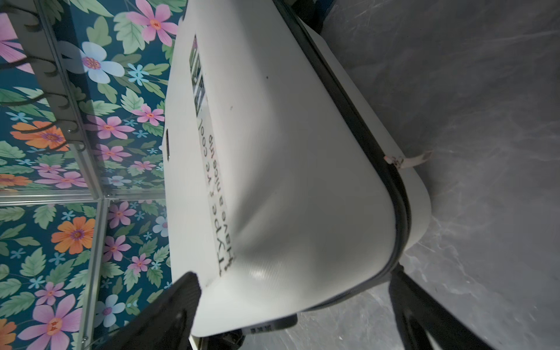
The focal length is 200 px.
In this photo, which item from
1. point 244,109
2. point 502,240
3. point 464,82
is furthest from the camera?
point 464,82

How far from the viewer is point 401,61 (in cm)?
24.7

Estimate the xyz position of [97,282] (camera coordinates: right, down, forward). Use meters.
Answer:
(-0.665, 0.362, 0.670)

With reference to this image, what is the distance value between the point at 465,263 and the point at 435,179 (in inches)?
3.13

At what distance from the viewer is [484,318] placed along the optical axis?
0.18m

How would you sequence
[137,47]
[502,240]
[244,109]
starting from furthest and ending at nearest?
[137,47], [502,240], [244,109]

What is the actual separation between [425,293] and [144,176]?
914 millimetres

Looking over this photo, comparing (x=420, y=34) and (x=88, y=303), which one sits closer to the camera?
(x=420, y=34)

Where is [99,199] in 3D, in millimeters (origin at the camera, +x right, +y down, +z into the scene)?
(-743, 108, 754)

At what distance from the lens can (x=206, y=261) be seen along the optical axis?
0.479 feet

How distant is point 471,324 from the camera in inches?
7.26

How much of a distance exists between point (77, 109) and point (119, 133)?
112mm

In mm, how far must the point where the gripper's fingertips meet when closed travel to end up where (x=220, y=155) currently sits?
83

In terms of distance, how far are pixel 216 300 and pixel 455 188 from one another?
0.24 metres

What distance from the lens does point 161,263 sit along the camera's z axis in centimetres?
80.5

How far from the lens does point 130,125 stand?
52.1cm

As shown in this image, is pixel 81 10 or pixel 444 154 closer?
pixel 444 154

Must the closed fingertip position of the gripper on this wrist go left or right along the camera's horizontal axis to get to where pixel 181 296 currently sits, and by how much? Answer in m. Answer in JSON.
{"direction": "left", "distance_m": 0.044}

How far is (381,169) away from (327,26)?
1.087 feet

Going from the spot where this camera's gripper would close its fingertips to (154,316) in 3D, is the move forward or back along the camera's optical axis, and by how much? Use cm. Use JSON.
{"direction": "back", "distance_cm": 2.9}

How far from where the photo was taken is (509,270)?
6.56 inches

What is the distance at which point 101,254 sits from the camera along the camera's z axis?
2.297ft

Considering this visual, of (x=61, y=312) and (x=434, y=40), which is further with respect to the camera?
(x=61, y=312)

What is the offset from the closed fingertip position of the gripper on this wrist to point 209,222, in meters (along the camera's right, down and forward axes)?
(-0.060, -0.014, 0.051)

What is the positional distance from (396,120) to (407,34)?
0.10 m

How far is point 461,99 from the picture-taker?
0.20 metres

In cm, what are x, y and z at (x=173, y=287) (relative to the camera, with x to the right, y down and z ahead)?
(-4.6, 4.3, 7.6)
